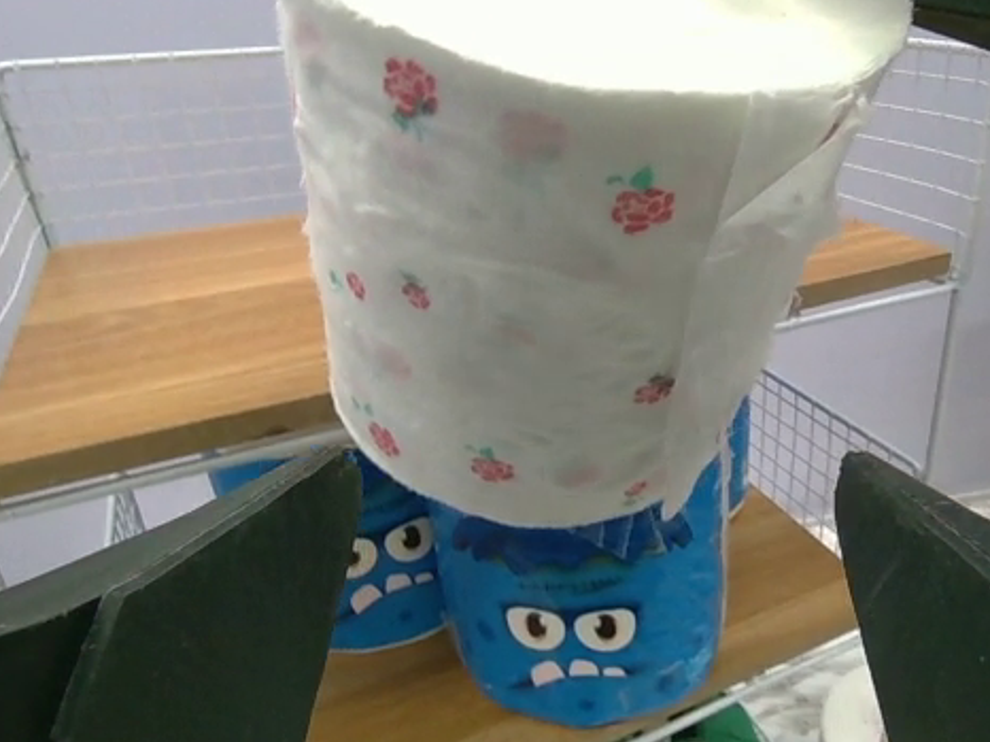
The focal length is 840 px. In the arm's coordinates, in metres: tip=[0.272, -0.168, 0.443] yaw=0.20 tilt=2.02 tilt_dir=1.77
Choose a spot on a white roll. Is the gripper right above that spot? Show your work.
White roll: at (585, 73)
Going straight down, the gripper lands at: (586, 474)
Gap right in the image ≈ 0.002 m
Gap up in the image ≈ -0.011 m (measured in the arm's xy plane; from this camera angle, the point appears above the landing spot)
Image right, in the arm's axes = (cos(yaw), sin(yaw)) = (cos(0.20), sin(0.20)) = (0.980, 0.199)
Image up, in the arm's axes = (-sin(yaw), cos(yaw)) = (-0.199, 0.980)
Move = gap right × image right + gap up × image up = 0.002 × (0.980, 0.199) + (-0.011) × (-0.199, 0.980) = (0.004, -0.010) m
New position = tip + move = (0.272, -0.168) + (0.004, -0.010) = (0.276, -0.178) m
Distance to move = √(0.004² + (-0.010)²) = 0.011 m
Lined up (within 0.02 m)? 0.011 < 0.02, so yes
